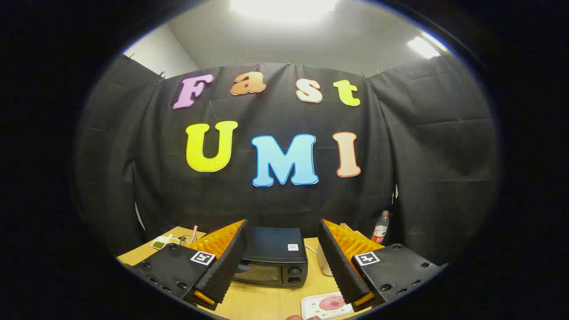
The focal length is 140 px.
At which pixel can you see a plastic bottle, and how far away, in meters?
(380, 226), 0.476 meters

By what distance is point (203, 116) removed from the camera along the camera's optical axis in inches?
27.87

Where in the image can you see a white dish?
(161,242)

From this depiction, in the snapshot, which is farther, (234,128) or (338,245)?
(234,128)

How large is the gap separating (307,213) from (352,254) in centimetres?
73.1

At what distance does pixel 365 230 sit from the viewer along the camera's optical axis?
78.0 cm

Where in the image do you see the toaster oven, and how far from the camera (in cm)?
(273,260), 27.8 cm

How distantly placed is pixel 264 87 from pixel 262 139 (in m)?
0.417

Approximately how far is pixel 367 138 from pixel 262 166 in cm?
71.7

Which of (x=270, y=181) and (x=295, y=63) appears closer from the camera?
(x=270, y=181)

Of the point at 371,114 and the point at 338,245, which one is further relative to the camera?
the point at 371,114

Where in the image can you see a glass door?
(258,273)

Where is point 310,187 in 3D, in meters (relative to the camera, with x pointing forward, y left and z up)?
(0.771, -0.120, -0.160)

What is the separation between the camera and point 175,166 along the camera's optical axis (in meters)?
0.642

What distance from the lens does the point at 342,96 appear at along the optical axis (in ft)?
2.939

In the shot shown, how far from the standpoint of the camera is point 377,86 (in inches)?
34.40

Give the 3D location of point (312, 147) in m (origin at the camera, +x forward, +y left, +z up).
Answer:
(0.800, -0.136, 0.098)

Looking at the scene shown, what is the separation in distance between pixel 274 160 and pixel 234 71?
818 mm

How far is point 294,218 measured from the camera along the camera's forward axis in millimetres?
737

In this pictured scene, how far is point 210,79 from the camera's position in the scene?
28.83 inches

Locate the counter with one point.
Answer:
(262, 302)

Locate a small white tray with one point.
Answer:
(316, 309)

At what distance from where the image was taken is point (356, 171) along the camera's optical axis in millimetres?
825
